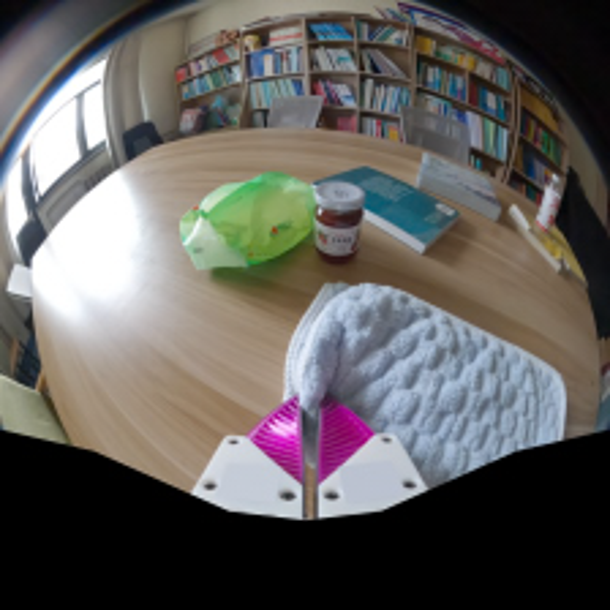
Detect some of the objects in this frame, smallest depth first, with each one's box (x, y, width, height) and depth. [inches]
1. glass jam jar: [313, 182, 52, 82]; 9.2 in
2. green plastic bag: [180, 172, 136, 98]; 11.2 in
3. teal book: [313, 166, 147, 87]; 13.1 in
4. gray chair: [400, 106, 71, 60]; 34.3 in
5. gray chair: [267, 95, 54, 33]; 54.3 in

